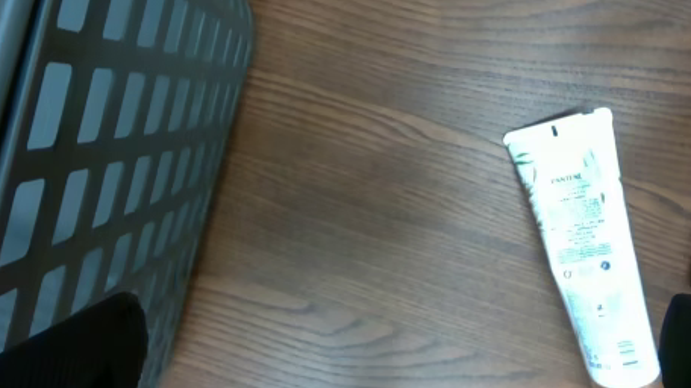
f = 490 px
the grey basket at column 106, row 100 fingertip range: 13.6 cm
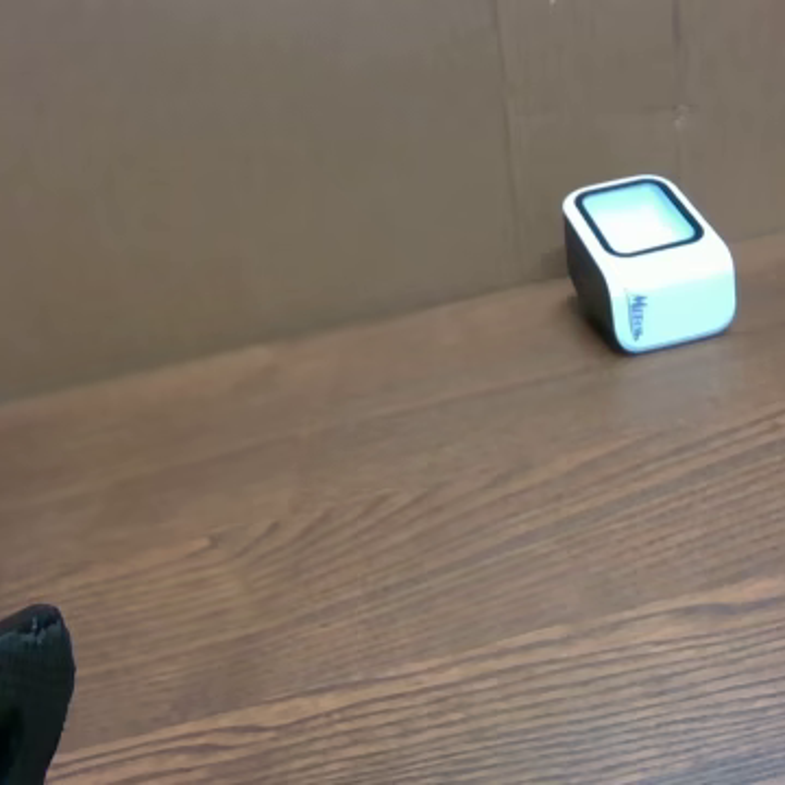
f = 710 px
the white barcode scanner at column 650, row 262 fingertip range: 42.3 cm
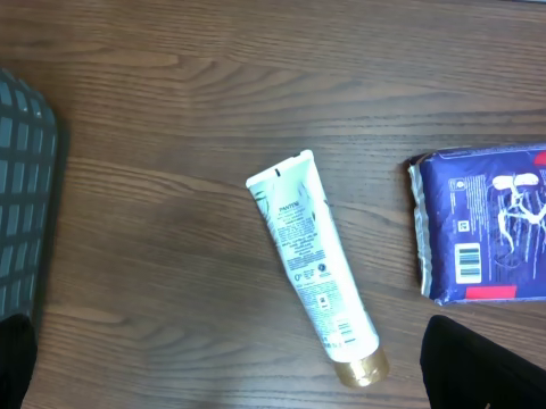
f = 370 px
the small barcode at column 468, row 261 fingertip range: 28.6 cm
